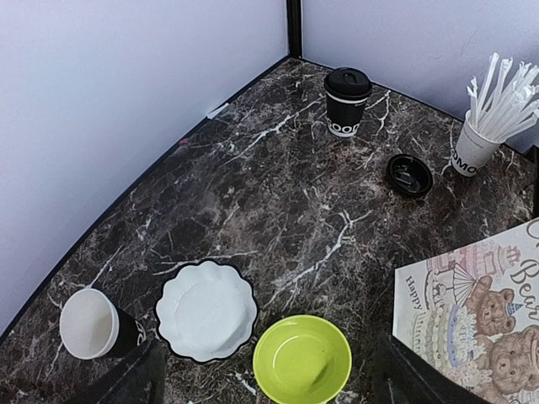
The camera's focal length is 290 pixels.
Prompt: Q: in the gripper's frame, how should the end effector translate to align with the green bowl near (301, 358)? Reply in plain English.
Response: 0.046 m to the right and 0.225 m down, then it's aligned.

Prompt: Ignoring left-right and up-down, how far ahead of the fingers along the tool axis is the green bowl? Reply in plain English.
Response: About 0.158 m.

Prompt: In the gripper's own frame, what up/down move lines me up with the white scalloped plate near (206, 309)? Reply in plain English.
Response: The gripper's vertical error to the white scalloped plate near (206, 309), expressed in its own frame, is 0.201 m down.

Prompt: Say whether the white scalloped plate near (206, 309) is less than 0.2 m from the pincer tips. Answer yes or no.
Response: no

